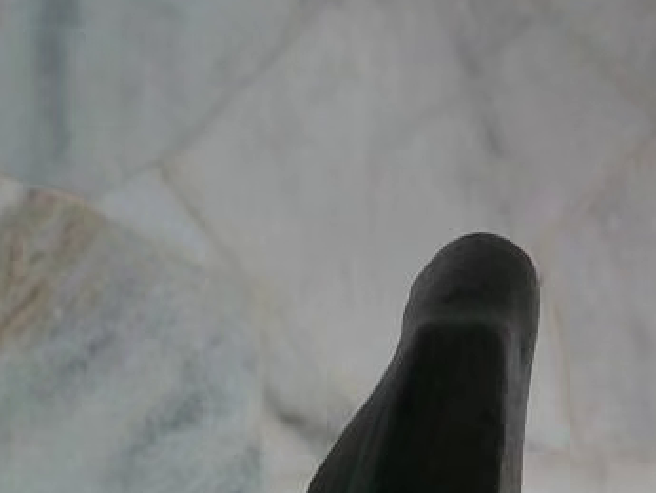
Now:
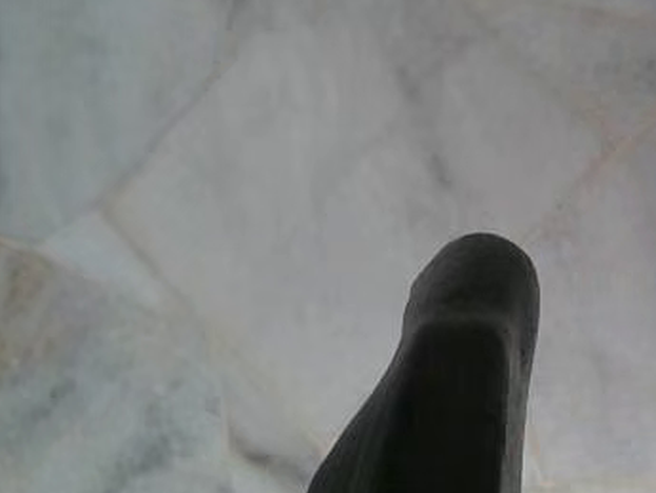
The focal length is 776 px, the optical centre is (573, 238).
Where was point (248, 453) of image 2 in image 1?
[280, 414]
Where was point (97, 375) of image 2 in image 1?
[138, 331]
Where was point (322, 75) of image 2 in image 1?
[387, 48]
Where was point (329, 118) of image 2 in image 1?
[391, 89]
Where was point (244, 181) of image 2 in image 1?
[302, 146]
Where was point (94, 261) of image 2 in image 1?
[147, 218]
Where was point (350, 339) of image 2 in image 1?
[393, 303]
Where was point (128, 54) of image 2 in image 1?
[202, 23]
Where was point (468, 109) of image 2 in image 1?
[525, 85]
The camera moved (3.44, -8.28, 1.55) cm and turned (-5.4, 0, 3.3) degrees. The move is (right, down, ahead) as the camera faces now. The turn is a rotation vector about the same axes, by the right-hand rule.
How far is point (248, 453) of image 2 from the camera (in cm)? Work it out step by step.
In image 1: (280, 414)
Lens distortion: small
With the camera's turn undone = (280, 414) rotated by (5.4, 0, -3.3) degrees = (294, 355)
Parallax in y = 355 - 453 = -98 px
Pixels from centre = 355 - 238 = 117 px
Depth = (focal length * move down - pixels from centre * move ahead) / parallax = (776 * (-8.28) - 117 * 1.55) / (-98) = (-6425.28 - 181.35) / (-98) = -6606.63 / (-98) = 67.4 cm
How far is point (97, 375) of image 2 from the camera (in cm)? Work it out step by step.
In image 1: (138, 331)
Lens distortion: small
With the camera's turn undone = (138, 331) rotated by (5.4, 0, -3.3) degrees = (146, 282)
Parallax in y = 282 - 375 = -93 px
Pixels from centre = 282 - 238 = 44 px
Depth = (focal length * move down - pixels from centre * move ahead) / parallax = (776 * (-8.28) - 44 * 1.55) / (-93) = (-6425.28 - 68.2) / (-93) = -6493.48 / (-93) = 69.8 cm
